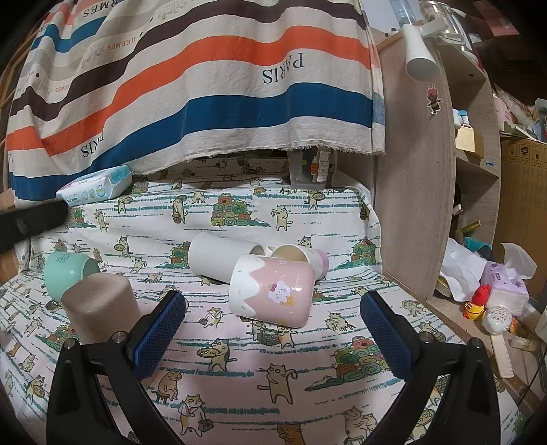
<question>To move the view from the smaller pink-based cup seen at (270, 289) over to the baby wipes pack, should the frame pan left or right?</question>
<answer>left</answer>
<question>Suppose each object is pasted where the other one was. Is the white cup seen at (213, 255) now to the right or left of the baby wipes pack?</question>
<answer>left</answer>
<question>Suppose the wrist-camera picture is spun 180 degrees. Of the baby wipes pack or the smaller pink-based cup seen at (270, 289), which ends up closer to the image's top?</question>
<answer>the smaller pink-based cup</answer>
<question>Suppose a cable pulls the baby wipes pack and the smaller pink-based cup seen at (270, 289) toward the lens at the same speed. Does the smaller pink-based cup seen at (270, 289) arrive first?</question>
<answer>yes</answer>
<question>Towing the white cup seen at (213, 255) and the smaller pink-based cup seen at (270, 289) away from the lens together, is the white cup seen at (213, 255) the trailing one?</question>
<answer>no</answer>
